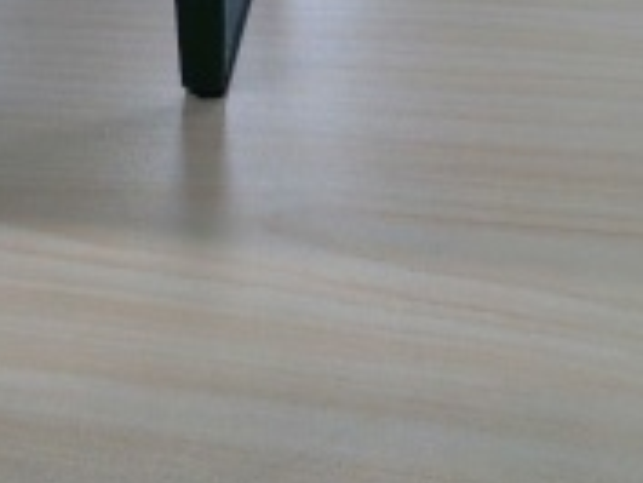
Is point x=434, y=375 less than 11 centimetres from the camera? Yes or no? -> No.
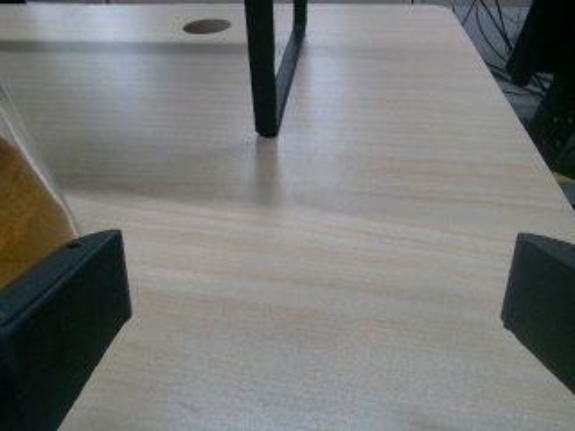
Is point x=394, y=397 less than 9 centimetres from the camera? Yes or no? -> No.
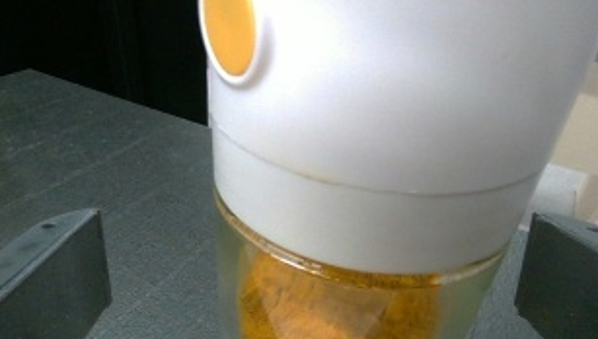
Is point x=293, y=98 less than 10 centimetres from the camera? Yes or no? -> Yes.
